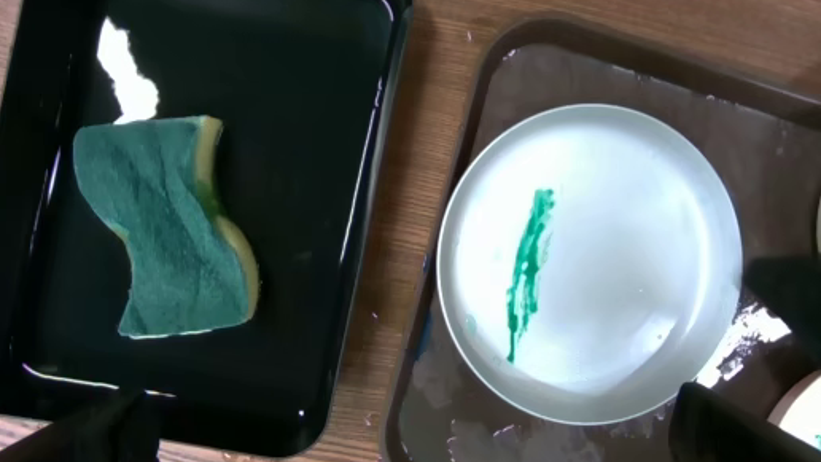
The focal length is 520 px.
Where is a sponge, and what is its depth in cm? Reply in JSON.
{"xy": [147, 158], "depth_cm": 26.0}
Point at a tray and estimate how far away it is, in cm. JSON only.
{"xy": [263, 23], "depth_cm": 29.6}
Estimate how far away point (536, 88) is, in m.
0.314
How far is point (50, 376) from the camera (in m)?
0.285
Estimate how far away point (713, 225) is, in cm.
30.9
